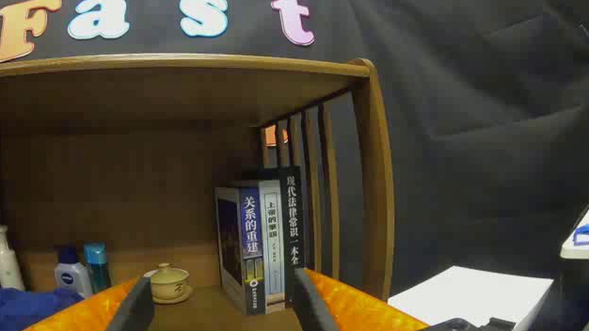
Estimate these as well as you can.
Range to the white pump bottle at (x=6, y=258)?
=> About 31.9 cm
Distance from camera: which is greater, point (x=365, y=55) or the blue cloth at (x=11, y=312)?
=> Point (x=365, y=55)
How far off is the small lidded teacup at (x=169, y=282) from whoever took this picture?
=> About 46.0 cm
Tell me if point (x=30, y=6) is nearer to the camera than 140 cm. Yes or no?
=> Yes
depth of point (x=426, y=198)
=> About 117.2 cm
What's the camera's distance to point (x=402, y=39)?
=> About 125.3 cm
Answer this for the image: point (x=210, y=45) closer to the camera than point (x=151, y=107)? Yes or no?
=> No
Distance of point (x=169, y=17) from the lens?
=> About 91.0 cm
